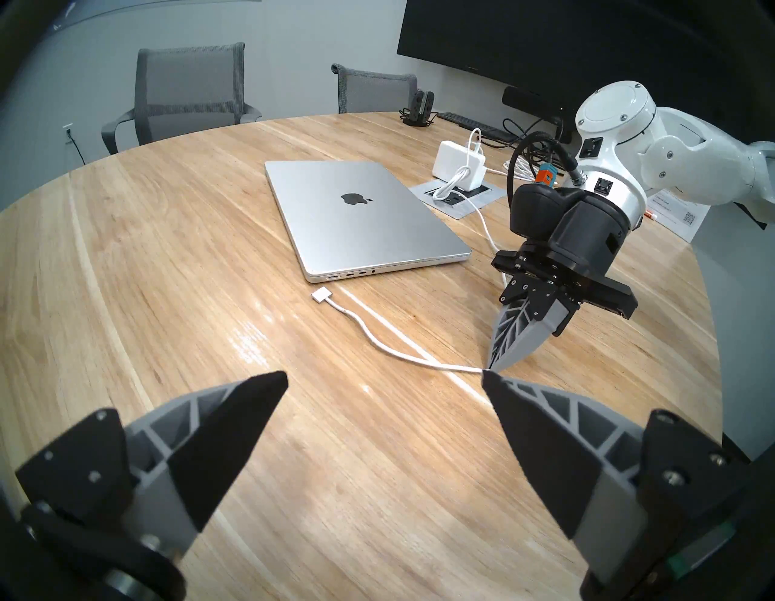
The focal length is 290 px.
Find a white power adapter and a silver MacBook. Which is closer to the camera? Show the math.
White power adapter: pixel (453, 157), depth ≈ 55.6 cm
Silver MacBook: pixel (353, 222), depth ≈ 38.4 cm
Depths: 38.4 < 55.6
Closer: silver MacBook
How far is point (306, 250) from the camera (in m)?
0.322
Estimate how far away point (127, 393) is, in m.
0.188
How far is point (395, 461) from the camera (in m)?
0.198
